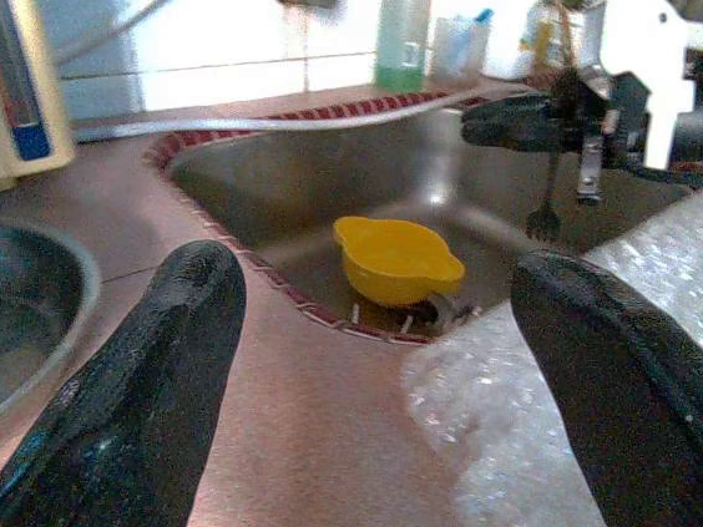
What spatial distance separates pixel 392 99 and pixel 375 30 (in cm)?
10.3

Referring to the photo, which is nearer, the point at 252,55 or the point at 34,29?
the point at 34,29

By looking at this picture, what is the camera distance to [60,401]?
0.060 meters

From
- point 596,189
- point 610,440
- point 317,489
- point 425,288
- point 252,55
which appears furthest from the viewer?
point 252,55

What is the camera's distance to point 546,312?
0.093 metres

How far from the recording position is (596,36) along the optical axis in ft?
0.752

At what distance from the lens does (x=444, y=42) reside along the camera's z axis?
63.4 cm

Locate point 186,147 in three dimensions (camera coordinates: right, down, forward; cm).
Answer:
(-14.1, -9.9, 42.2)

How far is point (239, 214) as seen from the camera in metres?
0.474

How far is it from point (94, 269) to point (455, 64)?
1.833ft

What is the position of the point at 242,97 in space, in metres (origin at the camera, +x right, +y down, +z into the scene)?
(-0.117, -0.178, 0.529)

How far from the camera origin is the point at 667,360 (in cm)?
6.5

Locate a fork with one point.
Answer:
(547,213)

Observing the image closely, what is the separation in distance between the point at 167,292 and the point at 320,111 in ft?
1.536

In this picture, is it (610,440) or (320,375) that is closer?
(610,440)

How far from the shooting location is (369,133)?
0.539 metres

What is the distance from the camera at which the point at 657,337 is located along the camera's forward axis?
0.225ft

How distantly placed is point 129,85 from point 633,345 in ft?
1.595
